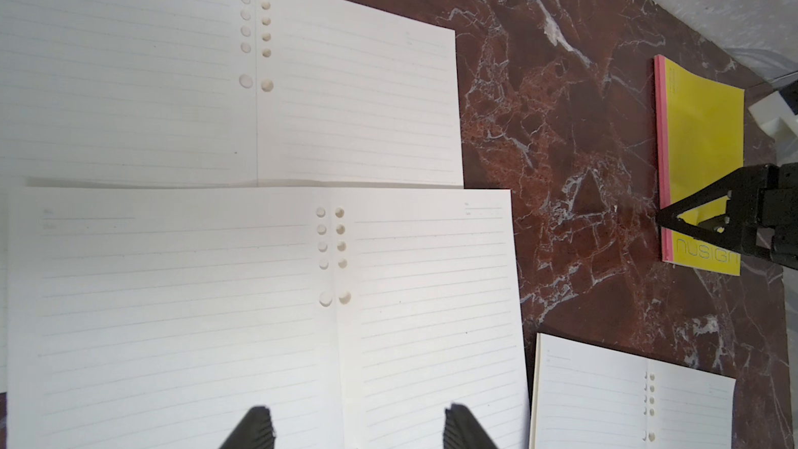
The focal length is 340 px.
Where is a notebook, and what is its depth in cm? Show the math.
Pixel: (332, 306)
Edges: (8, 362), (524, 362)
Size in the image = 524 - 8 = 516 px
Physical size ~ 30.5 cm
Depth = focal length * physical size / size in the image = 340 * 30.5 / 516 = 20.1 cm
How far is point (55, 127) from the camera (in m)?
0.17
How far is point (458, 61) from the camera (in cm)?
26.8
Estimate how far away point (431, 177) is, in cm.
24.5
